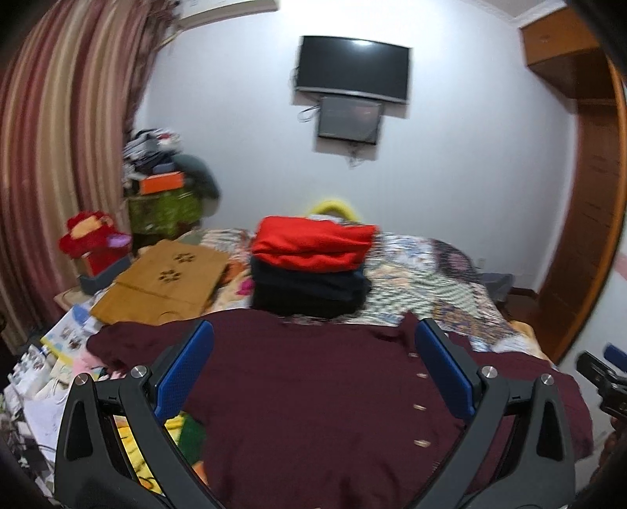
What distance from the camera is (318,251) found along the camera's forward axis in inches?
17.47

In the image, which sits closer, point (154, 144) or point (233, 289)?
point (233, 289)

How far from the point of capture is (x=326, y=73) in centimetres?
119.6

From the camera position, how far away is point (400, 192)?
4.980 feet

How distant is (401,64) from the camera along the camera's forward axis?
1.10 meters

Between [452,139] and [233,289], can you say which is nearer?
[233,289]

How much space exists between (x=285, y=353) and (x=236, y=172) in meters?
1.51

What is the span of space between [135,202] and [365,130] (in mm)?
1570

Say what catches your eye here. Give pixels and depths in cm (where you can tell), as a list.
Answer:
- wooden lap table [164,282]: 64.8 cm
- red plush toy [90,239]
- large maroon button-front jacket [313,391]: 29.8 cm

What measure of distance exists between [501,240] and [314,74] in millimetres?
1866

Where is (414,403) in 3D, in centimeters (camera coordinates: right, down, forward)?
(14.8, 22.2, 28.2)

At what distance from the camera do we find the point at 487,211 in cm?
146.4

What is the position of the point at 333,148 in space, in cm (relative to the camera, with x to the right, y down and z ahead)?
(12.2, -68.5, 145.6)

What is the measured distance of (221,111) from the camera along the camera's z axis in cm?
140.4

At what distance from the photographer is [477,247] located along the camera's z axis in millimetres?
1594

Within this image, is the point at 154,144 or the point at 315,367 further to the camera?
the point at 154,144

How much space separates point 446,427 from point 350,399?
0.474 feet

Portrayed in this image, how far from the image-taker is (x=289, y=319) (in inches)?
19.28
